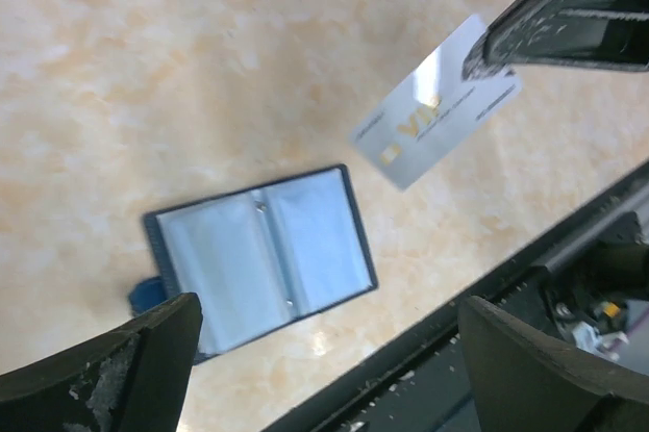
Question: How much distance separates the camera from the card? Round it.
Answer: About 9 in.

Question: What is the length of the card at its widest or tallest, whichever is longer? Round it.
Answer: About 3 in.

